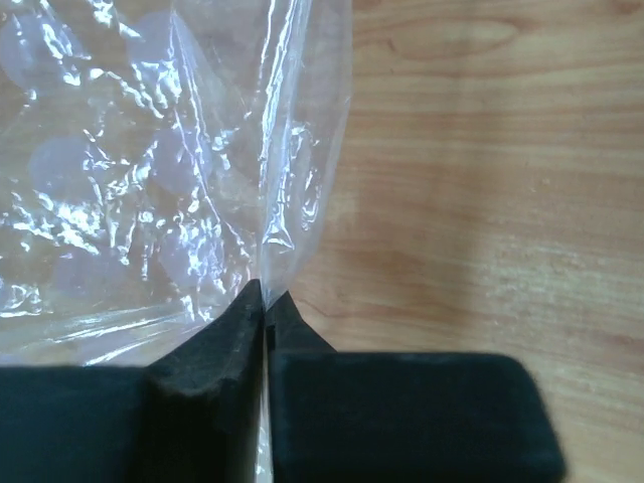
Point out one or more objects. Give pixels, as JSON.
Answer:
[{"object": "crinkled film", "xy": [114, 170]}]

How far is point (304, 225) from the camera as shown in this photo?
18.7cm

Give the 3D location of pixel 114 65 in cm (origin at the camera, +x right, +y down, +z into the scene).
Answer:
(-10.6, -9.0, 21.0)

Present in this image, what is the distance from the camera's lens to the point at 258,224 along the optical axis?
7.57 inches

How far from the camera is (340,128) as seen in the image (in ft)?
0.59

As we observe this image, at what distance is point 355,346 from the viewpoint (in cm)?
18.6

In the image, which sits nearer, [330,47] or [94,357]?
[330,47]

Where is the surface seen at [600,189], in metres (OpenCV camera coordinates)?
(0.094, -0.018, 0.154)

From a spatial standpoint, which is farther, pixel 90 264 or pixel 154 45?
pixel 90 264

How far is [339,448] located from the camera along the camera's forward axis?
0.098ft

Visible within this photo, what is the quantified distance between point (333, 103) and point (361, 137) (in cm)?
1.9

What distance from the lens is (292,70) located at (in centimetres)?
18.1

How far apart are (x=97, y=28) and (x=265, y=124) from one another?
11.0 centimetres

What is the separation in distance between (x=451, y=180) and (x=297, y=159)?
0.206ft

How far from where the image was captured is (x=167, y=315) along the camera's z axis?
0.700 ft

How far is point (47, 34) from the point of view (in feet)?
0.72

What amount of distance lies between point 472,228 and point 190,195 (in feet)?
0.41

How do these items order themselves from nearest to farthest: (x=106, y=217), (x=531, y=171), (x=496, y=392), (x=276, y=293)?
(x=496, y=392) < (x=276, y=293) < (x=531, y=171) < (x=106, y=217)
